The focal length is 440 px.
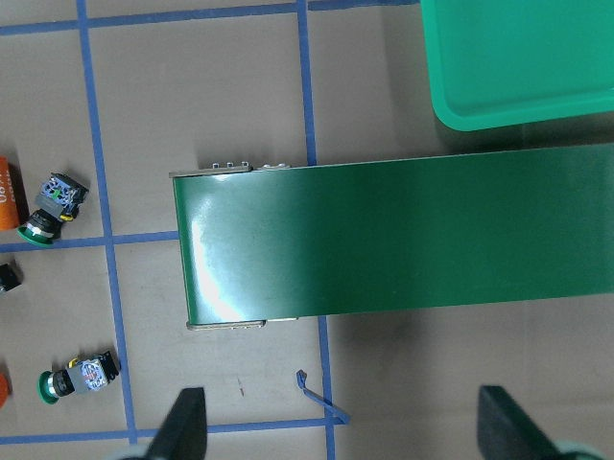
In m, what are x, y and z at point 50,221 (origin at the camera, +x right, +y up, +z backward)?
(-0.286, 0.008, -0.485)

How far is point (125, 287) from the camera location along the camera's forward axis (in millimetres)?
519

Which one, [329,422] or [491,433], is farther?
[329,422]

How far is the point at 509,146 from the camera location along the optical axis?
1.635 feet

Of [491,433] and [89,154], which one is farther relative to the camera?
[89,154]

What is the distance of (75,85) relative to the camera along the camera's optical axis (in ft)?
1.62

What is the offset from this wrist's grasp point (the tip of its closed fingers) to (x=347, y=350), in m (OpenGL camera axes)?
(0.031, -0.085, -0.364)

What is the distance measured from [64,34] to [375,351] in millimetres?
501

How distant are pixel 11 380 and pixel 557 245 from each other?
0.64m

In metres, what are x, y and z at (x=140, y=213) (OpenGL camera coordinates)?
(-0.196, 0.019, -0.509)

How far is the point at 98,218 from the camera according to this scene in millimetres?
510

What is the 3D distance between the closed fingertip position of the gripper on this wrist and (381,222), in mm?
286

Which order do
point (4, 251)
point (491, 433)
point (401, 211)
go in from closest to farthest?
point (491, 433) < point (401, 211) < point (4, 251)

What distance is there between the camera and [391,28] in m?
0.48

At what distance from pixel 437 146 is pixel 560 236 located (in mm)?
157

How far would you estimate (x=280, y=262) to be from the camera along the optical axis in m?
0.44

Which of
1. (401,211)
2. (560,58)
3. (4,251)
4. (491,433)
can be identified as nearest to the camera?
(491,433)

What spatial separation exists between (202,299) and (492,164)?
0.31 m

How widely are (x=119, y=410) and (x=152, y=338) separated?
0.330ft

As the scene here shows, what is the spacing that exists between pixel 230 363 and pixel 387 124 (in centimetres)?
33.3

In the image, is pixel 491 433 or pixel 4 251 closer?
pixel 491 433

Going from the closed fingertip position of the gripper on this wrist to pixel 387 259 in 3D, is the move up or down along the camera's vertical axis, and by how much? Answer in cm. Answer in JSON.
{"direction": "up", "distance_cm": 2.9}

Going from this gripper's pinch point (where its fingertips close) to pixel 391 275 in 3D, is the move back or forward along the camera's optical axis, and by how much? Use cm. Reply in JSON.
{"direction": "forward", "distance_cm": 27.9}

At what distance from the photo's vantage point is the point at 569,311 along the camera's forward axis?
1.701 ft

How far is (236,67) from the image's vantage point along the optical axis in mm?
489

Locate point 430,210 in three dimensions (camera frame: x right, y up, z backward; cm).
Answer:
(11.6, 1.9, -43.2)

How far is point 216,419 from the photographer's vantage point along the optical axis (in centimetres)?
53.6
